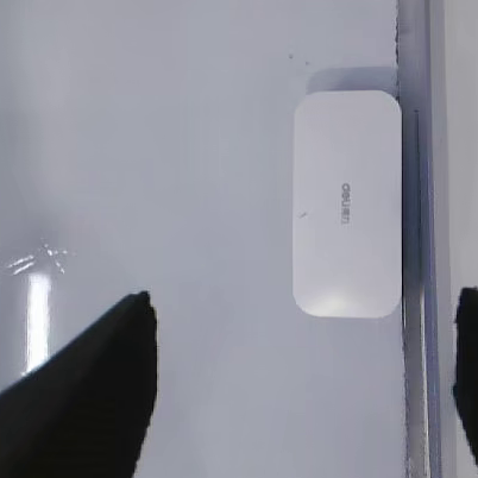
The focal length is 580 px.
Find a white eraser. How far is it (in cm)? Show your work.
Location: (346, 168)
Edges: (347, 92), (347, 316)
Size in pixels = 316 - 92 = 224 px
Real size: about 13.9 cm
Depth = focal length * real size / size in pixels = 580 * 13.9 / 224 = 36.0 cm
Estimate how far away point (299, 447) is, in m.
0.36
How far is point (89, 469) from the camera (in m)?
0.09
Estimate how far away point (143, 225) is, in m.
0.38
